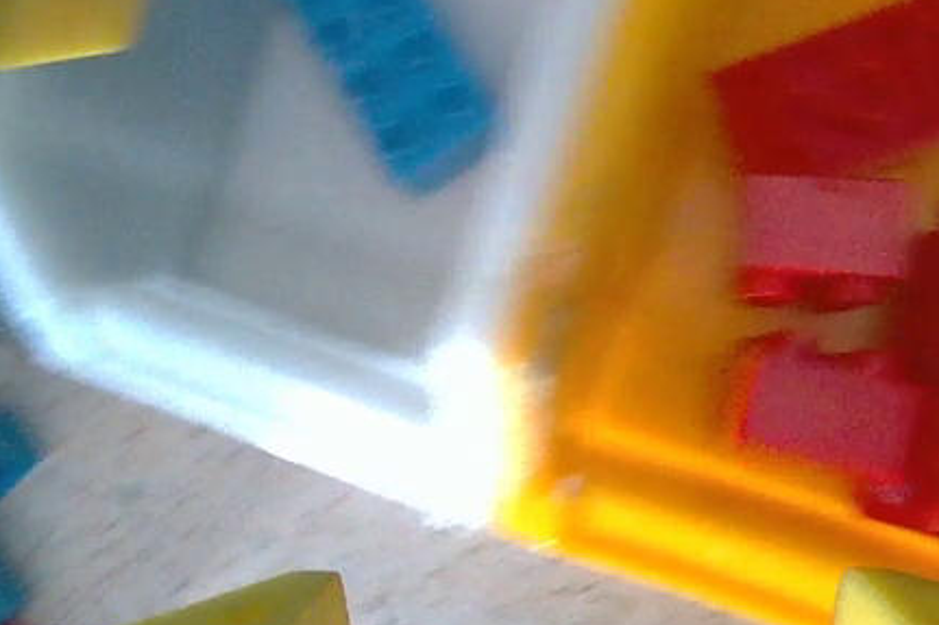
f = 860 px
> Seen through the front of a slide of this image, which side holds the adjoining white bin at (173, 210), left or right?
Left.
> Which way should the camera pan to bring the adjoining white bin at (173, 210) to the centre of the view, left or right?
Left.
